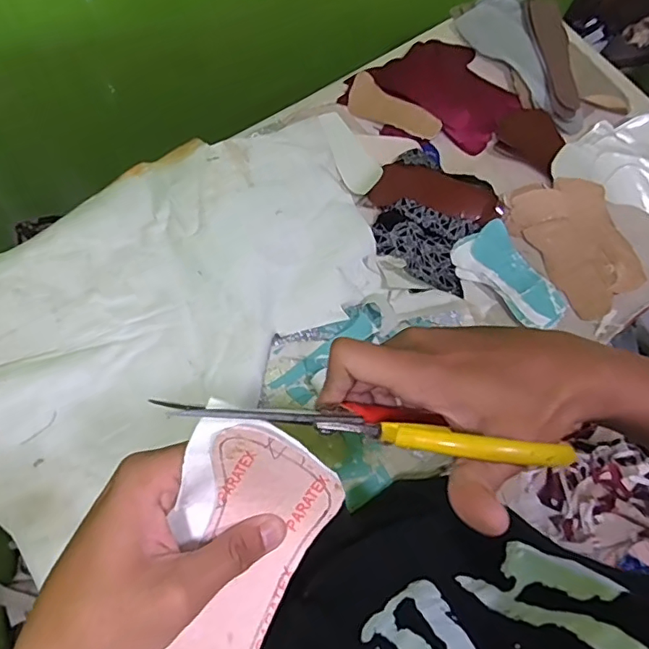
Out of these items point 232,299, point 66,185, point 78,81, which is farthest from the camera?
point 66,185

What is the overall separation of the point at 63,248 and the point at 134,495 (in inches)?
25.30

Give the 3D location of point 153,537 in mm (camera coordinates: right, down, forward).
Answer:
(-77, 95, 238)

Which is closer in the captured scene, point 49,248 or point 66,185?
point 49,248

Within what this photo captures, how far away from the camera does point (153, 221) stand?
0.78m

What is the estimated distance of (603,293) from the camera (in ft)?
2.66

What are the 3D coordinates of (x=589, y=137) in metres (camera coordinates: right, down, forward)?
(0.443, -0.315, 0.912)

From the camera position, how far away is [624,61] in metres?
1.54

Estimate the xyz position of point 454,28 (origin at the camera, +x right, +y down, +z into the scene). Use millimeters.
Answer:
(236, -541, 966)

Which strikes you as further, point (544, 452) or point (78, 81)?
point (78, 81)

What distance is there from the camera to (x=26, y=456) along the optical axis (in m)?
0.66

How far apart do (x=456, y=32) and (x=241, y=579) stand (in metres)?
1.00

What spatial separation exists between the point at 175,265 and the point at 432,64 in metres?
0.57

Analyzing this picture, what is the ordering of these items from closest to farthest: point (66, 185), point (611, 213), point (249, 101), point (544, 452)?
point (544, 452) < point (611, 213) < point (66, 185) < point (249, 101)

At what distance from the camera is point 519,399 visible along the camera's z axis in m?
0.28

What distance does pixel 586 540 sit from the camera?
1.46 m

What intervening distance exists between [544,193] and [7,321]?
819 millimetres

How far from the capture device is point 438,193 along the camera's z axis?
825mm

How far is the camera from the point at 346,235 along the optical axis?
2.640 ft

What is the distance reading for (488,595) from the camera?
33.2 cm

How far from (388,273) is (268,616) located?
601mm

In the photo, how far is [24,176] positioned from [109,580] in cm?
146.2

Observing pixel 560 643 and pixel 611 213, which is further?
pixel 611 213
